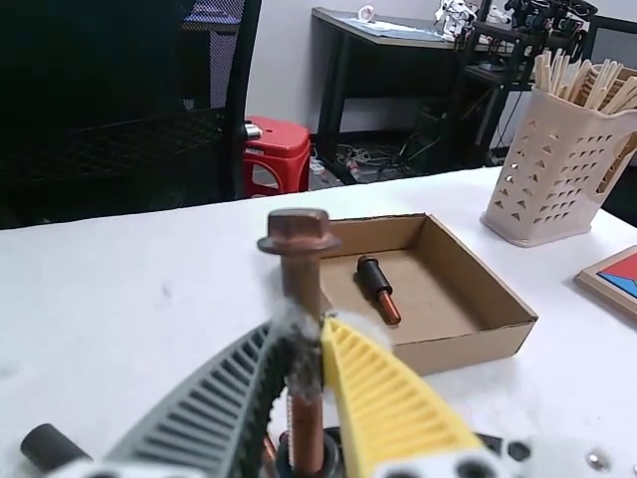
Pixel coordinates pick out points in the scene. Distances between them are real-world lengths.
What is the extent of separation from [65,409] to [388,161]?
2.298 m

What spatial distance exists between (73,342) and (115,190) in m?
0.518

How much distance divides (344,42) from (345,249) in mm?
1951

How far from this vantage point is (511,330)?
1.079ft

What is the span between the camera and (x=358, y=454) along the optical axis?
79 mm

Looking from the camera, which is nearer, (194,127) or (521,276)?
(521,276)

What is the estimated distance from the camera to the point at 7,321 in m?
0.328

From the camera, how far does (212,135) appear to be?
2.681 ft

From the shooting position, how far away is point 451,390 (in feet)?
1.055

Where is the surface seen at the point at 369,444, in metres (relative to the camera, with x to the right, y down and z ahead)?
(0.009, 0.037, 0.081)

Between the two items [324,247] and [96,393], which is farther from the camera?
[96,393]

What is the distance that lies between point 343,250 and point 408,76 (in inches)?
84.77

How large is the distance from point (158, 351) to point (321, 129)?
2164 mm

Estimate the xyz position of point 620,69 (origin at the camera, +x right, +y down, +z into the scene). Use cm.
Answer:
(28.0, -16.0, 41.7)

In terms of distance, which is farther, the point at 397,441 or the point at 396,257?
the point at 396,257

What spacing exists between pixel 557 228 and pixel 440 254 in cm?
17.3

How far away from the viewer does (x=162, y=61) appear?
708 millimetres

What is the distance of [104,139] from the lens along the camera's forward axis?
0.727 m

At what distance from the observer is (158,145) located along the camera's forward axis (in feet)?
2.547

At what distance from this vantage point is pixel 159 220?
0.461 metres

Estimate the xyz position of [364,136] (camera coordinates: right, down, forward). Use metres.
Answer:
(0.258, -0.593, 2.551)

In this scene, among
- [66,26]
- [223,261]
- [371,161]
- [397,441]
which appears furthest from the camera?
[371,161]

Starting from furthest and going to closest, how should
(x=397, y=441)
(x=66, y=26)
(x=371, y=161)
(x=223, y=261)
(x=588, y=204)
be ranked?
(x=371, y=161), (x=66, y=26), (x=588, y=204), (x=223, y=261), (x=397, y=441)
